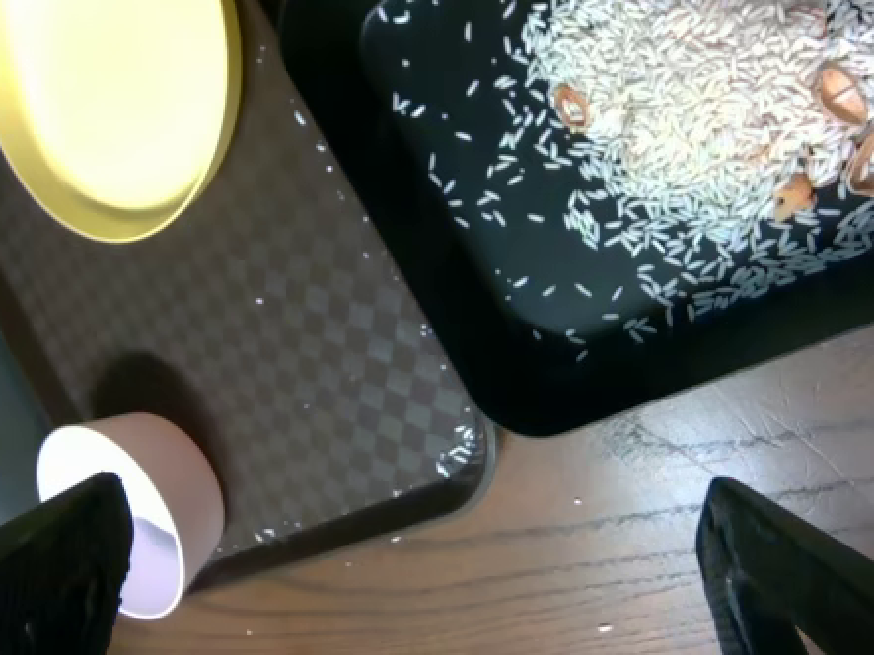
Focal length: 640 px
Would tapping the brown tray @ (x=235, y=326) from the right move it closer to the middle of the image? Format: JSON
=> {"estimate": "no"}
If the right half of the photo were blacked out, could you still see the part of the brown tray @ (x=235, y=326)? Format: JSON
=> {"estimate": "yes"}
